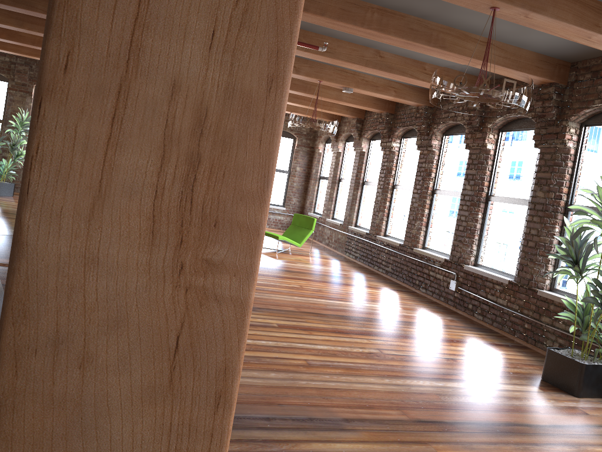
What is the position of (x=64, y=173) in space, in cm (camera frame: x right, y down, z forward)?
(-27, -3, 60)

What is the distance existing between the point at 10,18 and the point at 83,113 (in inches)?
364

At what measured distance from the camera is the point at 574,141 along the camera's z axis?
6122 mm

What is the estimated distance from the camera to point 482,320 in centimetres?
699

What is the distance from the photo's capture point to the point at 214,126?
2.12ft

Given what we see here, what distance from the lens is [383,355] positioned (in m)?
4.86

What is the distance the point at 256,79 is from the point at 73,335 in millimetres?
380

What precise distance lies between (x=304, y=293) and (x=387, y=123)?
4.68m

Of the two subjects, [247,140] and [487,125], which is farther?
[487,125]

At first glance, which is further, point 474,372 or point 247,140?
point 474,372

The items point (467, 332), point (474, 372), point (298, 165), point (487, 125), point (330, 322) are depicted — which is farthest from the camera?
point (298, 165)

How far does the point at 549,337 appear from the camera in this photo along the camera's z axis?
588 centimetres

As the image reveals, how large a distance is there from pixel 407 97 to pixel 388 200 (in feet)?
7.65

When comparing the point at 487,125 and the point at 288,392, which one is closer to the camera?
the point at 288,392

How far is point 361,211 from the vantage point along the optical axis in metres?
11.6

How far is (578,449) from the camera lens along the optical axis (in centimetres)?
350

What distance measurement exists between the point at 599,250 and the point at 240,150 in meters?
6.02

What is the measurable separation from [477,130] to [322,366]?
15.6ft

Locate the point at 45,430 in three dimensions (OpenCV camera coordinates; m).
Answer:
(-0.30, 0.27, 0.62)

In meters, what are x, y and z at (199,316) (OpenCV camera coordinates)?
(-0.13, 0.14, 0.66)

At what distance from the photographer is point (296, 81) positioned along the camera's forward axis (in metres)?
9.71

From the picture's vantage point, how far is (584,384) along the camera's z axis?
4585mm

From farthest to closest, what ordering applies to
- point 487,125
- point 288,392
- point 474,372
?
point 487,125, point 474,372, point 288,392
